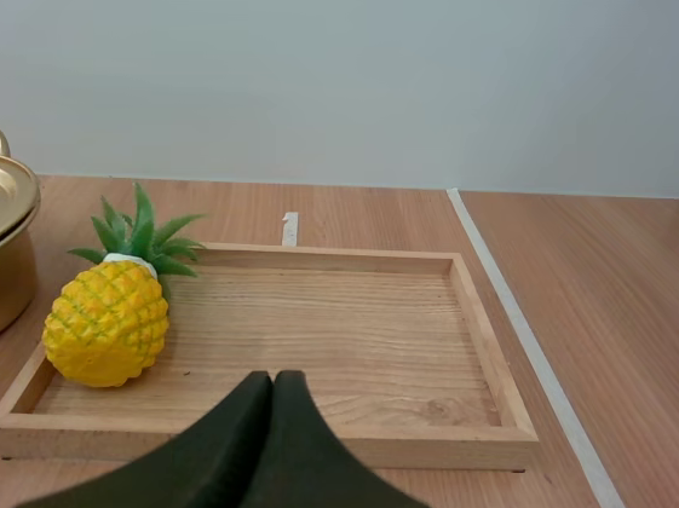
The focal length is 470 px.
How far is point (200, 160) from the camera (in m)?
0.46
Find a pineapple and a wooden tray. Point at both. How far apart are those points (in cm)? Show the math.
Pineapple: at (105, 323), depth ≈ 22.0 cm
Wooden tray: at (389, 333), depth ≈ 29.8 cm
Gap in the image plane ≈ 14.4 cm
Depth gap = 29.8 - 22.0 = 7.8 cm
Distance = √(gap in the image plane² + depth gap²) = √(14.4² + 7.8²) = 16.4 cm
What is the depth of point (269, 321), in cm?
30.1
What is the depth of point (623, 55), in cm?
40.9
